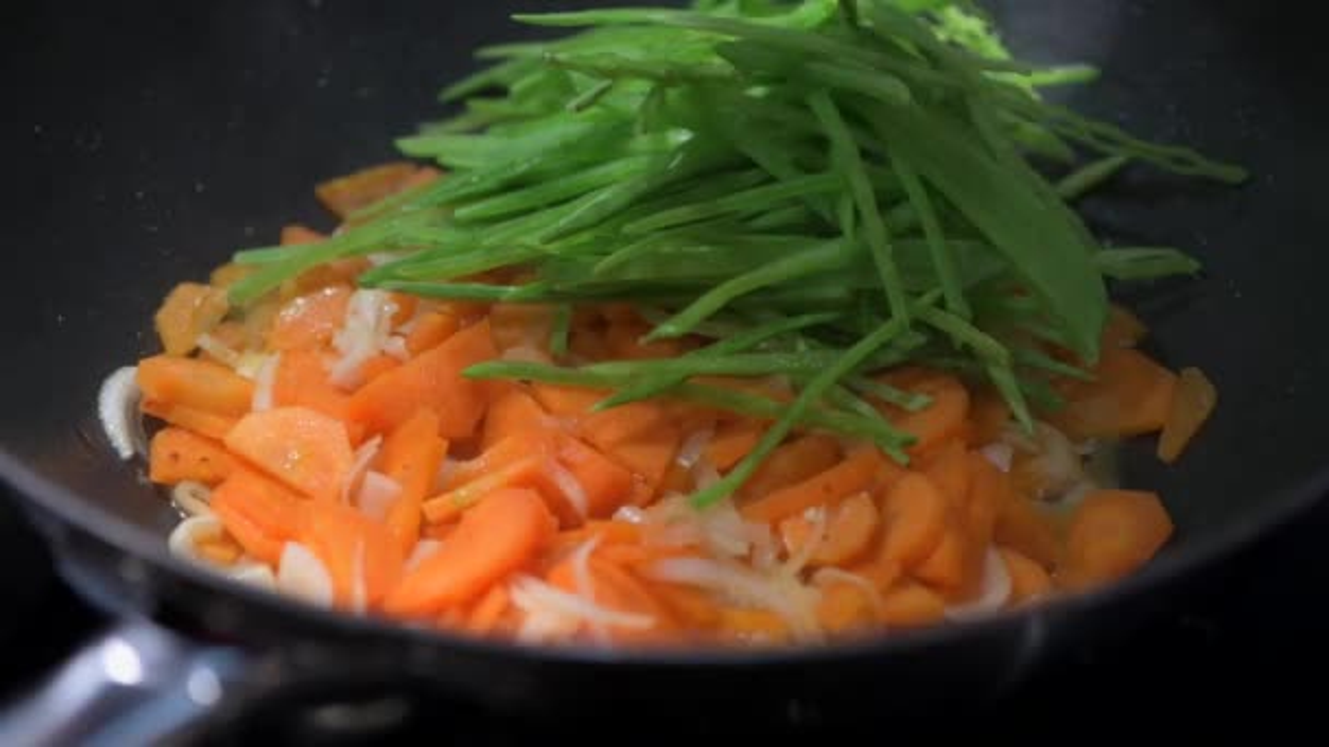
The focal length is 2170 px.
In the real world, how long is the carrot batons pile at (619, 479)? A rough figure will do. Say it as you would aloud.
twenty centimetres

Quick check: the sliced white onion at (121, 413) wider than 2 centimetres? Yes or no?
no

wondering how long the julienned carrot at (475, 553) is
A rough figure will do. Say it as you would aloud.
three centimetres

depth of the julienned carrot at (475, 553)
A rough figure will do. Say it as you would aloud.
thirty-nine centimetres

